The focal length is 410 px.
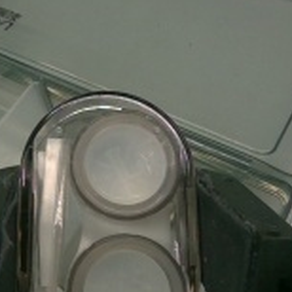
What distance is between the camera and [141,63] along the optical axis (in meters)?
0.207

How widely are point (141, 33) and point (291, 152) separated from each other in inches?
3.70

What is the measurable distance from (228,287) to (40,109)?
109 millimetres

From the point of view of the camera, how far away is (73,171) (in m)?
0.080

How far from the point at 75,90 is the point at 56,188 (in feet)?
0.257

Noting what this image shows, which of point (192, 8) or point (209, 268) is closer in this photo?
point (209, 268)

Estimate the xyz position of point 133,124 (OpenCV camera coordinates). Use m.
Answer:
(-0.003, -0.004, 0.083)

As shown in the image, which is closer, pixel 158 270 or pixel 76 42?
pixel 158 270

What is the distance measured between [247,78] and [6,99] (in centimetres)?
11.4

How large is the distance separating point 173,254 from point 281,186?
5.6 cm

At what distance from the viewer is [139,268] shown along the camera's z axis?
7.8cm

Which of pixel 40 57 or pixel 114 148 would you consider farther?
pixel 40 57

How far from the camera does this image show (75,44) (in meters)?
0.214

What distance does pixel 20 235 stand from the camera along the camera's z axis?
0.266 ft

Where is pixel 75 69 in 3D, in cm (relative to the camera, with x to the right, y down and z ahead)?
(-3.6, -3.8, 20.6)

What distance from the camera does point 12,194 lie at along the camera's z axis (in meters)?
0.081

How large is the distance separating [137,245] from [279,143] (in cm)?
11.8

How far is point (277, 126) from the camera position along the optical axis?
0.609 feet

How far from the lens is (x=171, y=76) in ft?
0.664

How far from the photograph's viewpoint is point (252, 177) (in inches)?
4.98

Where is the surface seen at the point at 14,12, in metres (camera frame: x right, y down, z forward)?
(-0.074, -0.075, 0.226)
